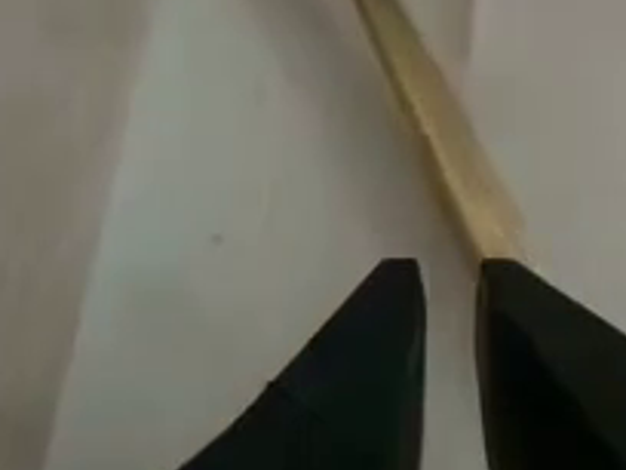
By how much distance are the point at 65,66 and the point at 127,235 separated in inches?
1.00

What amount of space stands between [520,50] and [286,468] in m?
0.097

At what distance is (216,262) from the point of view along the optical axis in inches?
5.20

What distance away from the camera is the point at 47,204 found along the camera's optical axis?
131 mm

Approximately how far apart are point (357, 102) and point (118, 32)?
0.035m

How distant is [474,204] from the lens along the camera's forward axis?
136 mm

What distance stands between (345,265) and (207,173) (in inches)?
0.87

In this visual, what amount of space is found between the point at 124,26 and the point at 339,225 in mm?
41

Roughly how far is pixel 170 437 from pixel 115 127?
0.041 metres

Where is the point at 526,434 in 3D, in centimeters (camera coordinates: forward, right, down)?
(8.7, 1.8, 1.7)

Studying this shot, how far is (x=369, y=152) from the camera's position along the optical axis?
0.139 m

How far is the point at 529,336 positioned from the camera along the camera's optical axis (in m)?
0.086

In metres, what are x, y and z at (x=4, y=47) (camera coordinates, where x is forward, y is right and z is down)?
(0.136, -0.041, -0.026)

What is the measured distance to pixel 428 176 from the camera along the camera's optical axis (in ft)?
0.455

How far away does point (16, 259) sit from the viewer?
0.129m

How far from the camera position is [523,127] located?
143 mm

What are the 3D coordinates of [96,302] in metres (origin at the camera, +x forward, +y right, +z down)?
(0.129, -0.027, 0.008)

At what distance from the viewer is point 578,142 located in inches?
5.64
